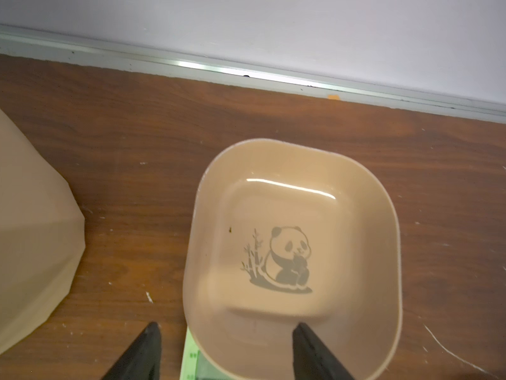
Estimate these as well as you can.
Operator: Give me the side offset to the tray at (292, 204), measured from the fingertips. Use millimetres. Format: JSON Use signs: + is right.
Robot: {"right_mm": 56}
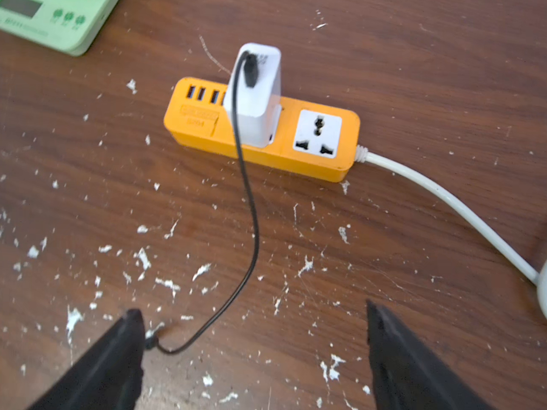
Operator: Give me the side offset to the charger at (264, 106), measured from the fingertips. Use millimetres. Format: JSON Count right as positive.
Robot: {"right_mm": 10}
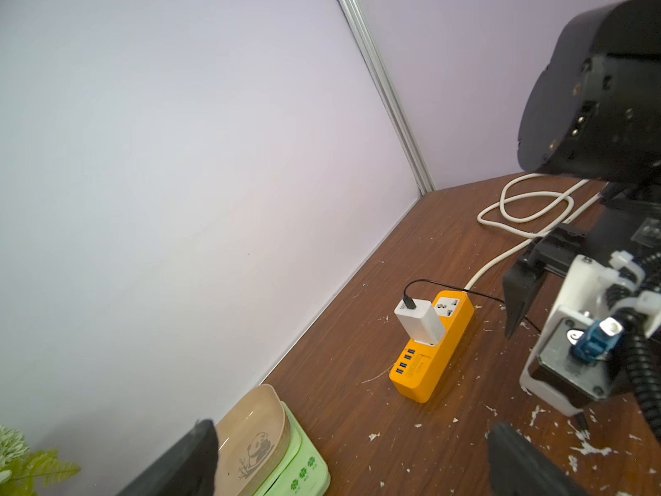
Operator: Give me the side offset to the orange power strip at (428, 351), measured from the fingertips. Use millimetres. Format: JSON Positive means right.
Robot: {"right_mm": 104}
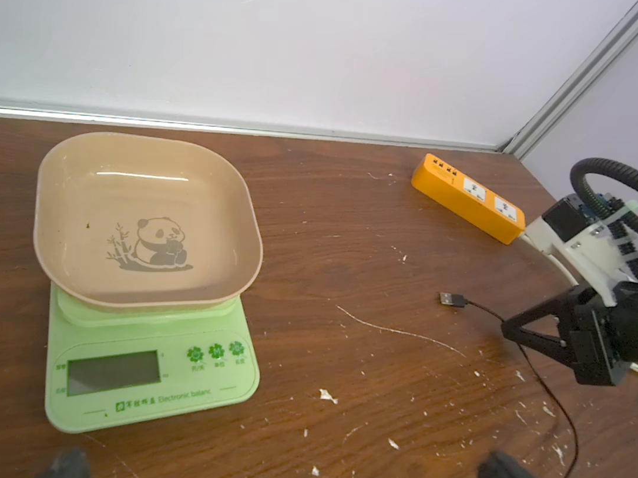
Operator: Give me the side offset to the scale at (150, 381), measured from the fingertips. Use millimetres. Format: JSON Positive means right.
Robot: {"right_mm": -81}
